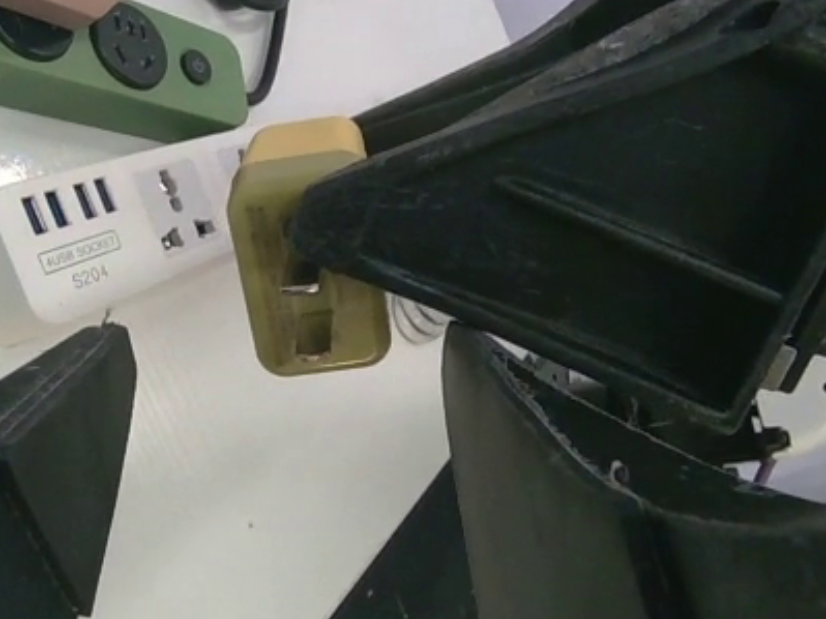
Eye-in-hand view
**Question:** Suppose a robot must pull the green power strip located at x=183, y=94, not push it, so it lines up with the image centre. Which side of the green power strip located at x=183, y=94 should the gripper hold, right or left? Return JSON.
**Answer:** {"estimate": "right"}

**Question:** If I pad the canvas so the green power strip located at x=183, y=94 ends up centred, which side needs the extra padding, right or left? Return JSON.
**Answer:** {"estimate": "left"}

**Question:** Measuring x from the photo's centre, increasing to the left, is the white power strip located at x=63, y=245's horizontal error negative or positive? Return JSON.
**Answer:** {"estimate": "positive"}

